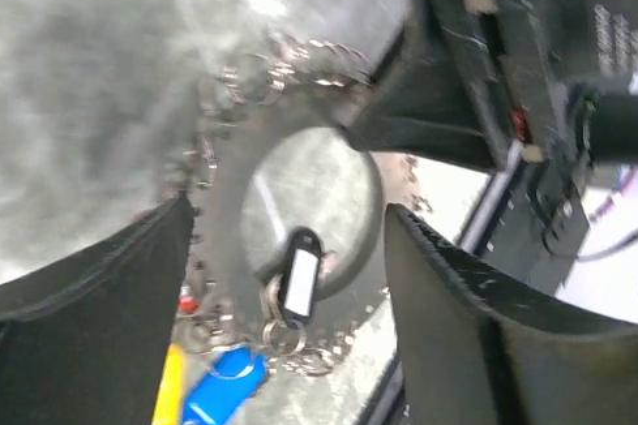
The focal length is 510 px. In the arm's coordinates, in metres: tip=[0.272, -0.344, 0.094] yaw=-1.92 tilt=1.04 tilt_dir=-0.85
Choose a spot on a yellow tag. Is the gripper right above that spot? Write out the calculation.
Yellow tag: at (167, 408)
Spot straight below the gripper: (170, 188)
Offset right in the image ≈ -0.003 m
Offset up in the image ≈ -0.092 m
Image right, in the arm's axes = (cos(yaw), sin(yaw)) = (cos(-1.92), sin(-1.92)) = (-0.342, -0.940)
Image up, in the arm's axes = (-sin(yaw), cos(yaw)) = (0.940, -0.342)
Move = offset right × image right + offset up × image up = -0.003 × (-0.342, -0.940) + (-0.092) × (0.940, -0.342) = (-0.085, 0.034) m
New position = tip + move = (0.272, -0.344) + (-0.085, 0.034) = (0.187, -0.310) m
Length of the move = √((-0.085)² + 0.034²) = 0.092 m
Lined up (within 0.02 m)? 0.092 ≥ 0.02, so no
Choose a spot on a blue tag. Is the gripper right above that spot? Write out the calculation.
Blue tag: at (236, 376)
Spot straight below the gripper: (170, 188)
Offset right in the image ≈ 0.031 m
Offset up in the image ≈ -0.088 m
Image right, in the arm's axes = (cos(yaw), sin(yaw)) = (cos(-1.92), sin(-1.92)) = (-0.342, -0.940)
Image up, in the arm's axes = (-sin(yaw), cos(yaw)) = (0.940, -0.342)
Move = offset right × image right + offset up × image up = 0.031 × (-0.342, -0.940) + (-0.088) × (0.940, -0.342) = (-0.093, 0.001) m
New position = tip + move = (0.272, -0.344) + (-0.093, 0.001) = (0.179, -0.343) m
Length of the move = √((-0.093)² + 0.001²) = 0.093 m
Lined up (within 0.02 m)? 0.093 ≥ 0.02, so no
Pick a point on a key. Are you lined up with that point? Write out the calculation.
Key: at (303, 252)
Spot straight below the gripper: (170, 188)
Offset right in the image ≈ 0.068 m
Offset up in the image ≈ -0.035 m
Image right, in the arm's axes = (cos(yaw), sin(yaw)) = (cos(-1.92), sin(-1.92)) = (-0.342, -0.940)
Image up, in the arm's axes = (-sin(yaw), cos(yaw)) = (0.940, -0.342)
Move = offset right × image right + offset up × image up = 0.068 × (-0.342, -0.940) + (-0.035) × (0.940, -0.342) = (-0.056, -0.052) m
New position = tip + move = (0.272, -0.344) + (-0.056, -0.052) = (0.216, -0.396) m
Length of the move = √((-0.056)² + (-0.052)²) = 0.076 m
Lined up (within 0.02 m)? 0.076 ≥ 0.02, so no
